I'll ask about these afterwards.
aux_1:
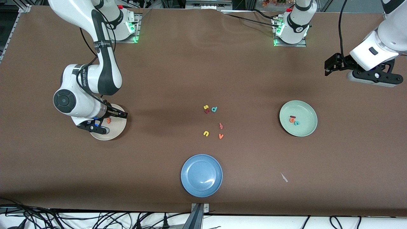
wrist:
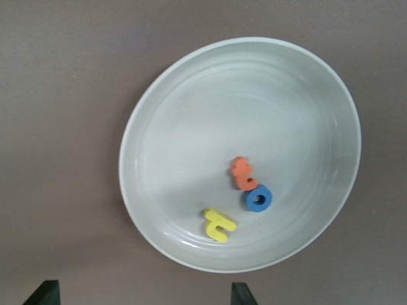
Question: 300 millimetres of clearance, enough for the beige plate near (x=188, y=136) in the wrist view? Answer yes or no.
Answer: yes

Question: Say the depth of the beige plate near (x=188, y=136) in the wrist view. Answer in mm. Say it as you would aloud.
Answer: two hundred forty-six millimetres

